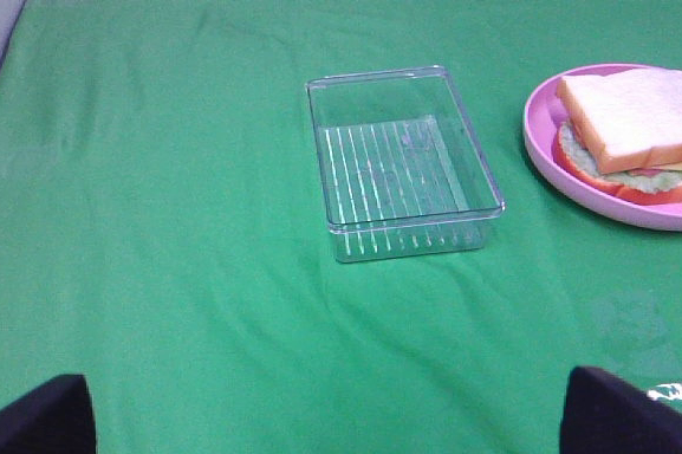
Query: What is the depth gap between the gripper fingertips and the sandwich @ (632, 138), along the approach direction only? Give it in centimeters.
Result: 36.6
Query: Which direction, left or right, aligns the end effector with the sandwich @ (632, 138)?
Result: right
